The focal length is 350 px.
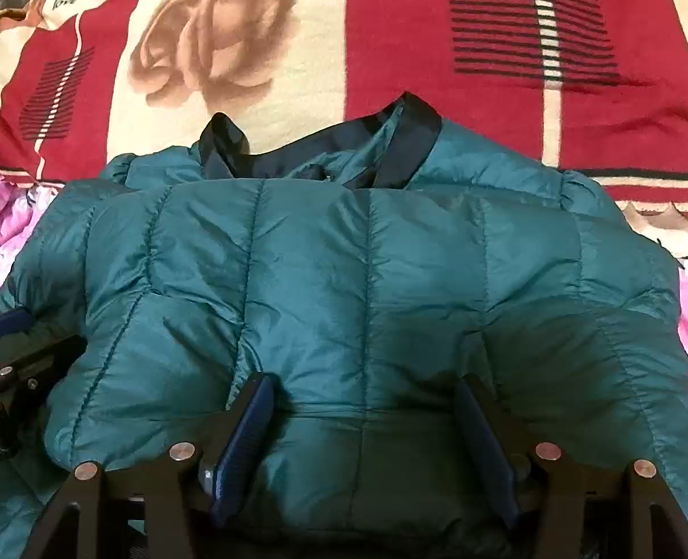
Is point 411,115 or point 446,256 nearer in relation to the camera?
point 446,256

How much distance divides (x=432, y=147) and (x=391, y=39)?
90 millimetres

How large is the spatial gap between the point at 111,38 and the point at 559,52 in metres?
0.460

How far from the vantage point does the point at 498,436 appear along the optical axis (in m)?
0.077

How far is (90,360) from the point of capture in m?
0.119

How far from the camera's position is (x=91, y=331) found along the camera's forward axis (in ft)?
0.434

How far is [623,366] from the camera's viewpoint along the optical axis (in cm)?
9.6

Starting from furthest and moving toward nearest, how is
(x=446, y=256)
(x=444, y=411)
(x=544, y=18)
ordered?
(x=544, y=18) > (x=446, y=256) > (x=444, y=411)

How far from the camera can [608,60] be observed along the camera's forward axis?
0.152 m

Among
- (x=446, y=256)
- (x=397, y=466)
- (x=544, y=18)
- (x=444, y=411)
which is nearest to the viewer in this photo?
(x=397, y=466)

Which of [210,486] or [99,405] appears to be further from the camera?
[99,405]

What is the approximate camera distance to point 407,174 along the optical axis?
0.639ft

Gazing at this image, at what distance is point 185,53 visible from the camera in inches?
9.78

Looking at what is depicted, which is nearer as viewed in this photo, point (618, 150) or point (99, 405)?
point (99, 405)

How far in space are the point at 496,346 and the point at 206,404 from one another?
0.111 m

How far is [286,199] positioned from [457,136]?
11.2 cm

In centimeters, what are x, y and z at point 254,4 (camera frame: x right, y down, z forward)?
(-7.6, -22.4, 21.6)

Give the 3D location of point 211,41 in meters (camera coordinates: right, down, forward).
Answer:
(-0.115, -0.204, 0.236)

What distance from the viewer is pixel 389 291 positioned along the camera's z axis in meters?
0.131

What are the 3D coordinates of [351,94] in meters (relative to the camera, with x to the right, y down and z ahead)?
(0.004, -0.127, 0.219)

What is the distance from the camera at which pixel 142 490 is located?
6.1 centimetres

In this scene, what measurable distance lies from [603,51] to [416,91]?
0.462 feet

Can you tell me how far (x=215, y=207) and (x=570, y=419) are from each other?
0.533ft
